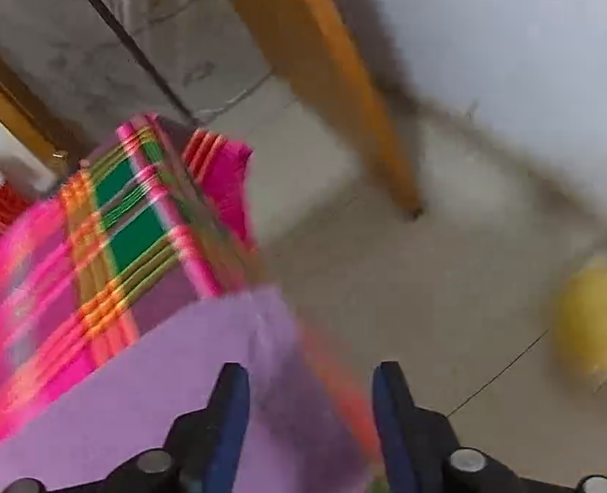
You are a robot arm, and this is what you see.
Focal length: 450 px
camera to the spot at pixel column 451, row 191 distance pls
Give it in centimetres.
102.0 cm
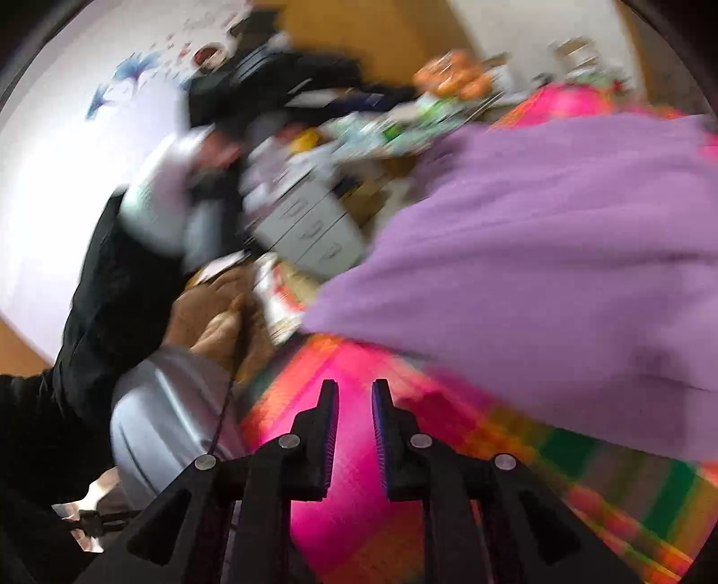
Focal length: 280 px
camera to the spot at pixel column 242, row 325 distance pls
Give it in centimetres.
78.7 cm
